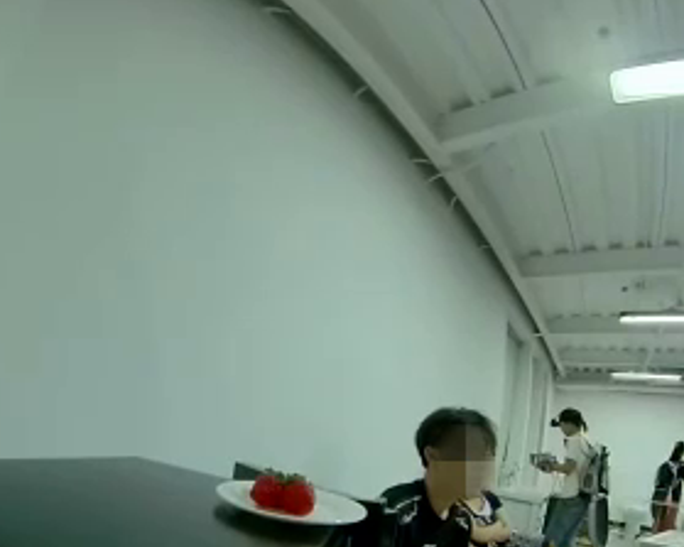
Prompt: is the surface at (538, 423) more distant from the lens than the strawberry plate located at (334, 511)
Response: Yes

